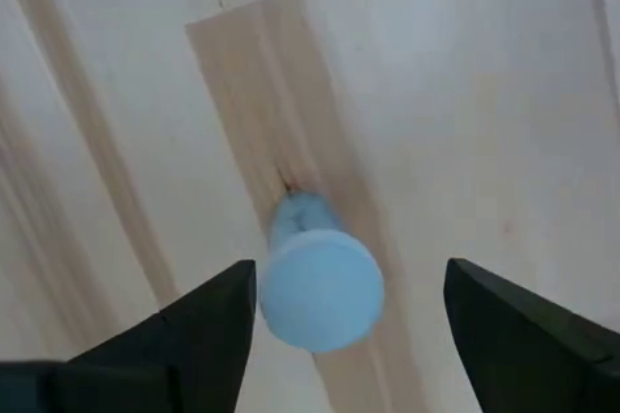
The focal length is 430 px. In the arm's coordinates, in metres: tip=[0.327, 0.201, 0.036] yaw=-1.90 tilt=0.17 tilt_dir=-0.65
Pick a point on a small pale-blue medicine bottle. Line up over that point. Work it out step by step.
Small pale-blue medicine bottle: at (321, 289)
Spot straight below the gripper: (352, 279)
Gap right in the image ~ -0.009 m
Gap up in the image ~ 0.004 m
Image right, in the arm's axes = (cos(yaw), sin(yaw)) = (cos(-1.90), sin(-1.90)) = (-0.323, -0.946)
Image up, in the arm's axes = (-sin(yaw), cos(yaw)) = (0.946, -0.323)
Move = gap right * image right + gap up * image up = -0.009 * (-0.323, -0.946) + 0.004 * (0.946, -0.323) = (0.007, 0.007) m
Target = tip + move = (0.327, 0.201) + (0.007, 0.007) = (0.334, 0.208) m
Distance to move = sqrt(0.007**2 + 0.007**2) = 0.010 m
Lined up before the move (within 0.02 m)? 0.010 < 0.02, so yes
